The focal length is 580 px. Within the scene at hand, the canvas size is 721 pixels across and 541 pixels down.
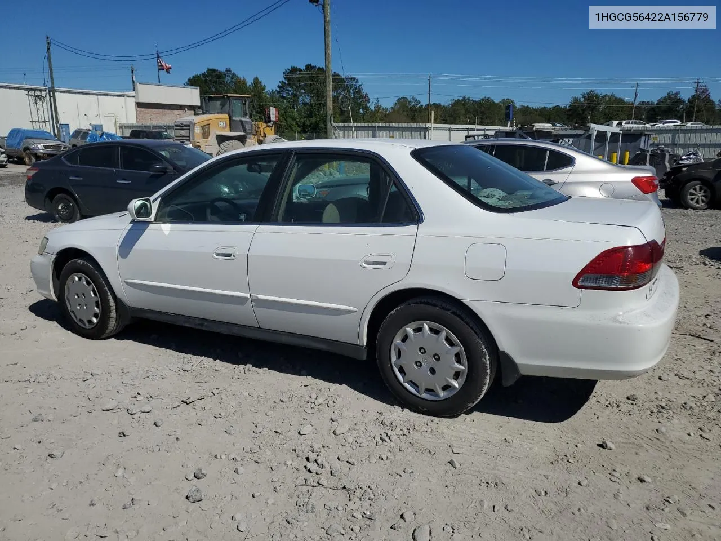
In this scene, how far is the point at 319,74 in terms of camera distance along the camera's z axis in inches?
2766

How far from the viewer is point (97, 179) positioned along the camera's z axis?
9977 mm

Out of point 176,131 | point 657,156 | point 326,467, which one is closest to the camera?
point 326,467

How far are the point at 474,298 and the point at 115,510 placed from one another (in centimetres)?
207

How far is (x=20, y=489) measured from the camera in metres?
2.88

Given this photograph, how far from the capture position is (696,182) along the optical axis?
12438mm

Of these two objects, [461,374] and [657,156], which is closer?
[461,374]

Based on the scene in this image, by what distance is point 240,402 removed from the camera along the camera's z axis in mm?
3770

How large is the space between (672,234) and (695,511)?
25.2 ft

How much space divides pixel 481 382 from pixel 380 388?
2.91 feet

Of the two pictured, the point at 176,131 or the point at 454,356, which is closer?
the point at 454,356

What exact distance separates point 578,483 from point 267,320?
2.13m

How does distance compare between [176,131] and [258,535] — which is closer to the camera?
[258,535]

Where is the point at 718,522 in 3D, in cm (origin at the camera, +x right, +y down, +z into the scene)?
(157, 110, 254)

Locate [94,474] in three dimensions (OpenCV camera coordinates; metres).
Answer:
(-1.38, 1.06, 3.00)

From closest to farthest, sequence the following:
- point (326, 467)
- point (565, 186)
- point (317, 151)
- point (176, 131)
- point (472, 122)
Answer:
point (326, 467), point (317, 151), point (565, 186), point (176, 131), point (472, 122)

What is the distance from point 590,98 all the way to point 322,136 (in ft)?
147

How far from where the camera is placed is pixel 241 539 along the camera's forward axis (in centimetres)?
253

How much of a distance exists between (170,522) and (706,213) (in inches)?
492

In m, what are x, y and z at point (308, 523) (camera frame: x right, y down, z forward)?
(-0.24, 1.15, 2.63)

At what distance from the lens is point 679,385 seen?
12.5ft

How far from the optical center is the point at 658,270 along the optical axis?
125 inches

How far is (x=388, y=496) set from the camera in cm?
279
